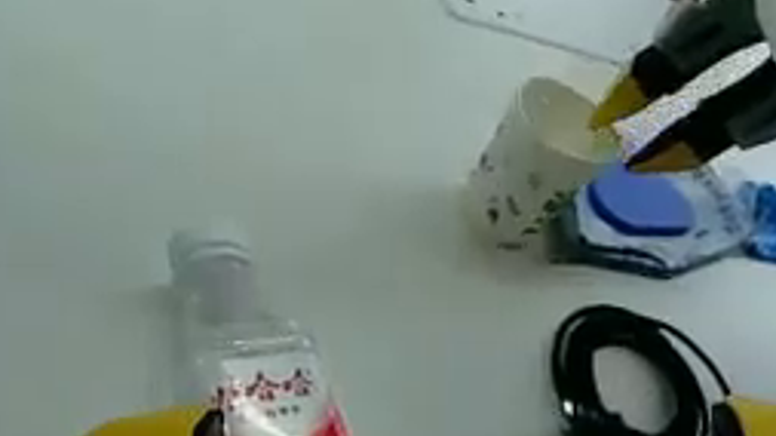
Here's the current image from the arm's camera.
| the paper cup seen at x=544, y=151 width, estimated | 5 cm |
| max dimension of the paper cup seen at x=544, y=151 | 10 cm |
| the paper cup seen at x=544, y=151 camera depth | 32 cm |
